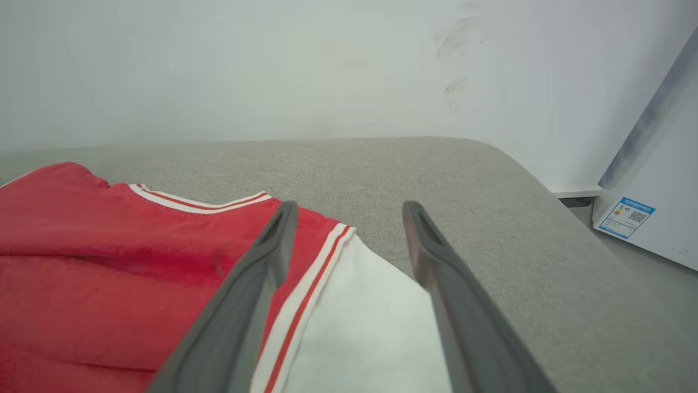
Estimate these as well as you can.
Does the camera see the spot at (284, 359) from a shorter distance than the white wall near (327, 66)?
Yes.

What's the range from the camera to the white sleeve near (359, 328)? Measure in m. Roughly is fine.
0.17 meters.

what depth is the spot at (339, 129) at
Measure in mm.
586 millimeters.

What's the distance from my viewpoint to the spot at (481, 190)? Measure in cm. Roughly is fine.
30 centimeters.

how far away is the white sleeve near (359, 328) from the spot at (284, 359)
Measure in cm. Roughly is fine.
5 centimeters.

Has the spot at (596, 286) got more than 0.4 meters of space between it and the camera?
No.

